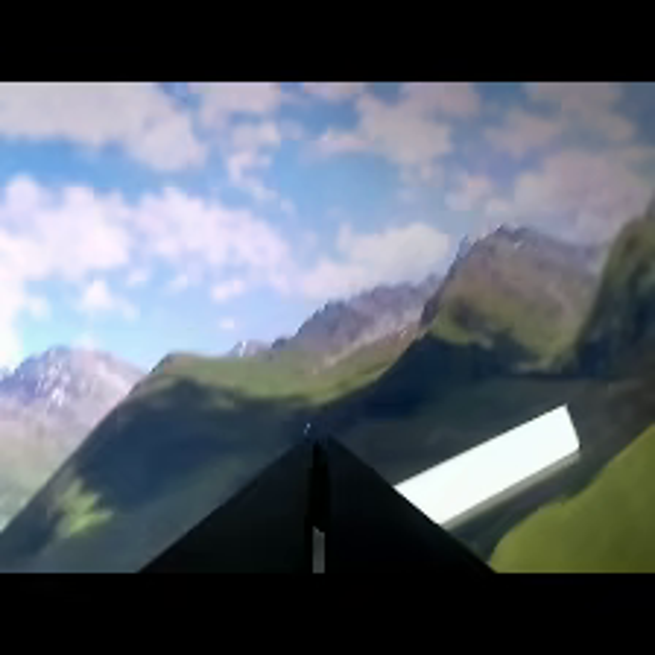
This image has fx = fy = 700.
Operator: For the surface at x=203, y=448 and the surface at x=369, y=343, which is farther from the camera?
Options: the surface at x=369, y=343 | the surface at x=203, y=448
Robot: the surface at x=369, y=343
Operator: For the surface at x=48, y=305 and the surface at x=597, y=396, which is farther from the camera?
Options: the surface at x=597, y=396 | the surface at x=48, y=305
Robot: the surface at x=597, y=396
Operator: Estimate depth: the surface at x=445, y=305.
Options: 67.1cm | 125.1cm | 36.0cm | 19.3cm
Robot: 67.1cm
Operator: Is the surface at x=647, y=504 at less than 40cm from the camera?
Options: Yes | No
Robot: No
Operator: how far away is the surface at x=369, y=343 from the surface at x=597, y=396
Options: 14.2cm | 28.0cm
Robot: 28.0cm
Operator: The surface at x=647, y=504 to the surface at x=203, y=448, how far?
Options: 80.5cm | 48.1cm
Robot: 48.1cm
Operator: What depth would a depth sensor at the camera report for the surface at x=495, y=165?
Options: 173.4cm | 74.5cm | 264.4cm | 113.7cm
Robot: 74.5cm
